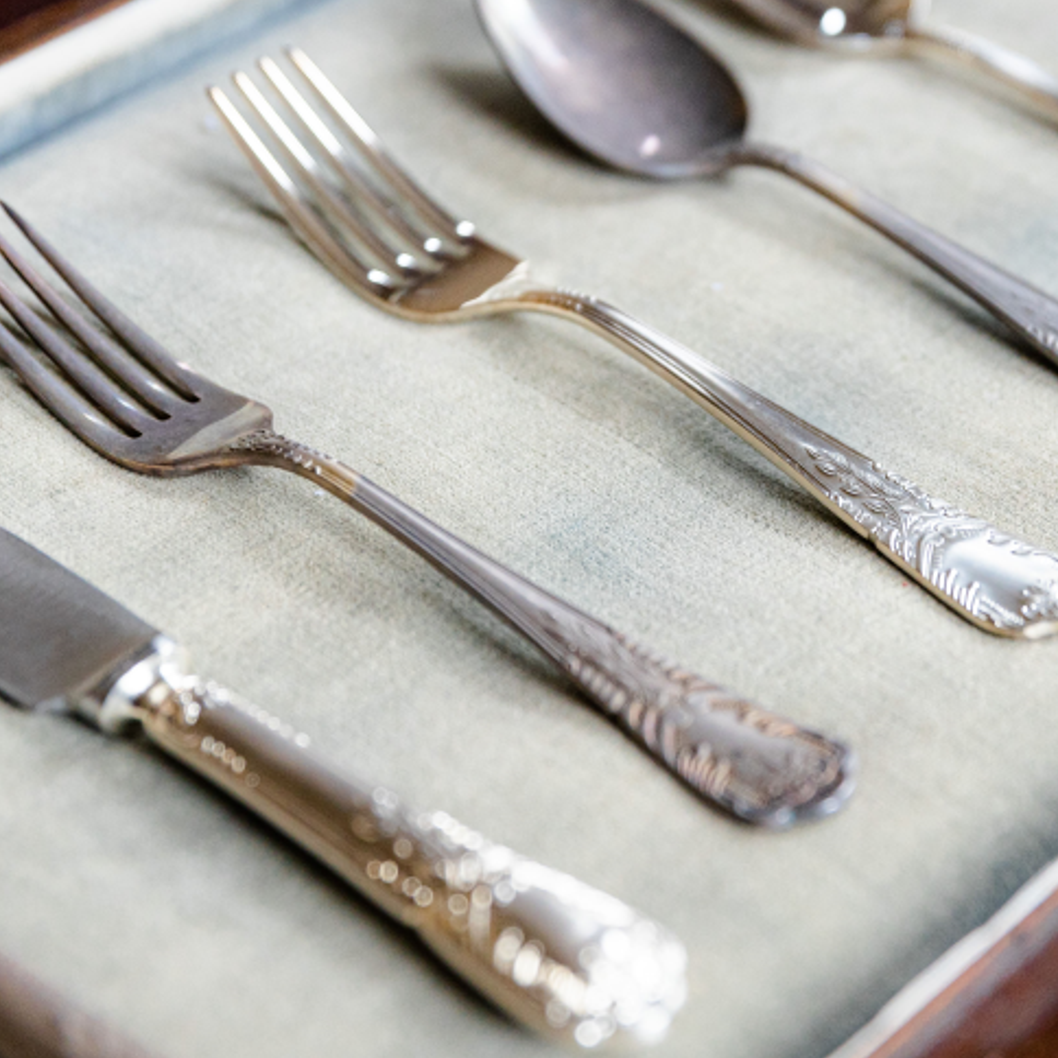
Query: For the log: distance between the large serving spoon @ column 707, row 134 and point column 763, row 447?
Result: 0.087 m.
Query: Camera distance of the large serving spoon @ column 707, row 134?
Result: 0.527 m.
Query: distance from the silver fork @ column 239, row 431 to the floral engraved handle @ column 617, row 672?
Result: 0.081 m.
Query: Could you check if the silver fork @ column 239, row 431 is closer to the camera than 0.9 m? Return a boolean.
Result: True
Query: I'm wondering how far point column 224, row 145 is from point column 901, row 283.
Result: 0.128 m.
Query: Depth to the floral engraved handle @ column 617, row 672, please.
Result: 0.422 m.
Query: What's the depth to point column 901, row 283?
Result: 0.500 m.
